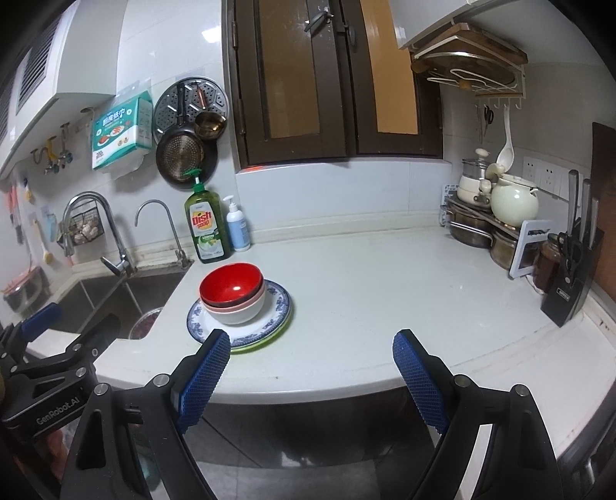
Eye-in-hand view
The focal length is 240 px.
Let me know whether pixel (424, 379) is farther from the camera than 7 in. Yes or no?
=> no
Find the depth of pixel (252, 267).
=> 42.7 cm
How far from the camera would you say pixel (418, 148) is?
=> 69.9 cm
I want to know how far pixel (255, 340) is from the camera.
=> 35.6 cm
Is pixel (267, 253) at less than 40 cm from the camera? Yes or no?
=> no
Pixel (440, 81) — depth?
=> 43.8 cm
